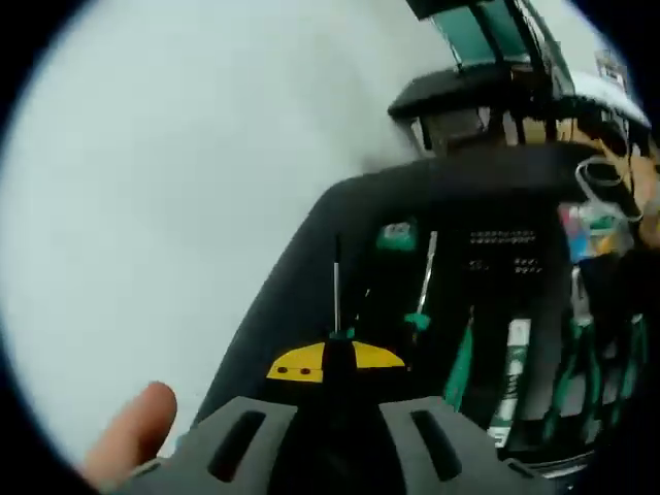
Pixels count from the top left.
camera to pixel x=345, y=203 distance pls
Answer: 16.9 in.
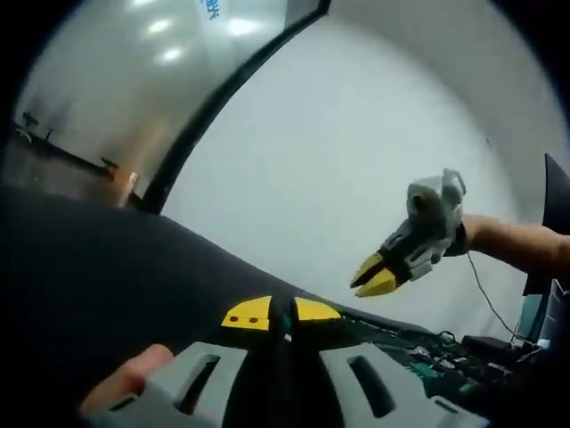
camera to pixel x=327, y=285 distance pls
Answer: 23.1 in.
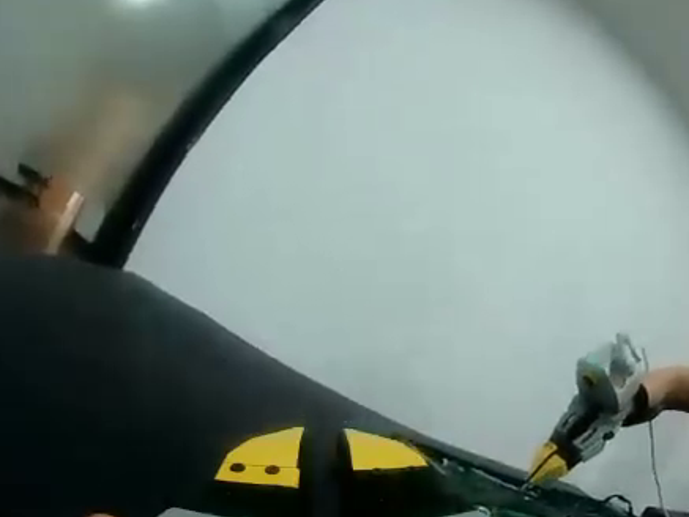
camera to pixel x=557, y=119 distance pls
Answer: 27.1 in.
